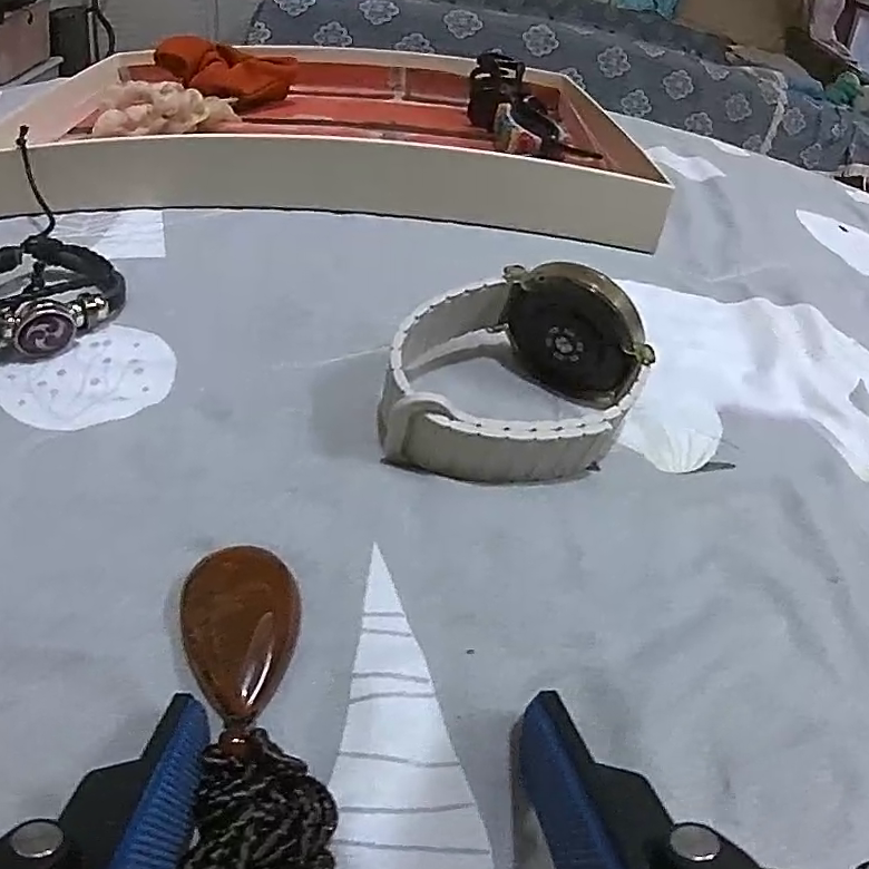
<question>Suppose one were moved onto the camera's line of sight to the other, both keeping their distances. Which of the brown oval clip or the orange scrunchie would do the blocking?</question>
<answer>the brown oval clip</answer>
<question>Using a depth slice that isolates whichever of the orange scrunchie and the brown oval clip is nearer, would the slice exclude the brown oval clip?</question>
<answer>no</answer>
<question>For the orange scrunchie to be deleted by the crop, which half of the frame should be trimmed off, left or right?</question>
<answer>left</answer>
